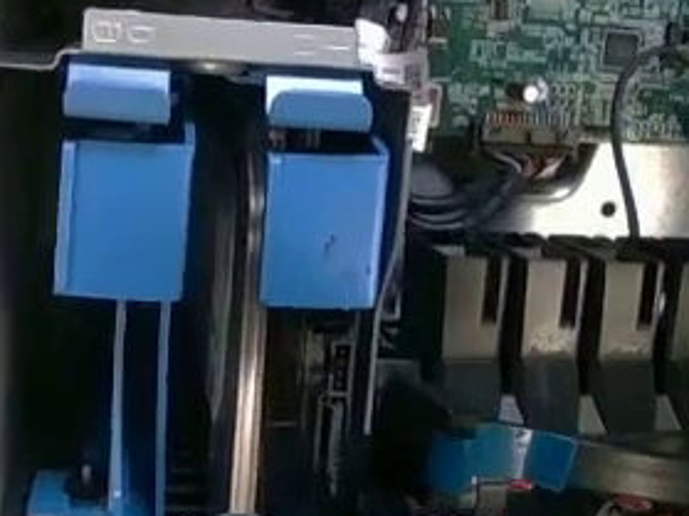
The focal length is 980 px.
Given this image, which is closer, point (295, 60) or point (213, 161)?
point (295, 60)

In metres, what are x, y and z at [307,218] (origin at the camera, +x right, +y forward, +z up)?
(-0.006, 0.164, 0.007)

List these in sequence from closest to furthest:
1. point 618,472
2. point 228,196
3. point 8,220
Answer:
1. point 8,220
2. point 228,196
3. point 618,472

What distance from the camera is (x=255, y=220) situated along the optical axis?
0.171m

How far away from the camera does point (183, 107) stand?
0.542 ft

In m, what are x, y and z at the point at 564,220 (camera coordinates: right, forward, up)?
(0.074, 0.341, 0.013)

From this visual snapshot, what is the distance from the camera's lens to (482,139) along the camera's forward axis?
0.306 metres

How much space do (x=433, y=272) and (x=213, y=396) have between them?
0.074 metres

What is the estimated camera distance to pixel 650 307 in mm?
255

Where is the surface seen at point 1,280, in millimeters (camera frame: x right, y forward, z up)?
(-55, 153, -4)

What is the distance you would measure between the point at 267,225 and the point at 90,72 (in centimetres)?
3.9

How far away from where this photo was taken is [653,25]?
0.316 m

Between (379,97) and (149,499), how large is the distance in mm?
103

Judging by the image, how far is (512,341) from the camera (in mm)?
249

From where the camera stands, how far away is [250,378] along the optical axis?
178 millimetres

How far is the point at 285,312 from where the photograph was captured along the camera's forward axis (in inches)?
6.82

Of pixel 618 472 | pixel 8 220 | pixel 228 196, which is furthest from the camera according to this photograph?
pixel 618 472

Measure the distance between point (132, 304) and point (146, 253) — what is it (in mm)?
34

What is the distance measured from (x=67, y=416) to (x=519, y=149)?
0.166 m

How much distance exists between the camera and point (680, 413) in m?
0.259

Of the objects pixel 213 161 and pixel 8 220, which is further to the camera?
pixel 213 161

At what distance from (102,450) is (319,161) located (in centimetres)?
8.8

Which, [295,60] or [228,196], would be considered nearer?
[295,60]
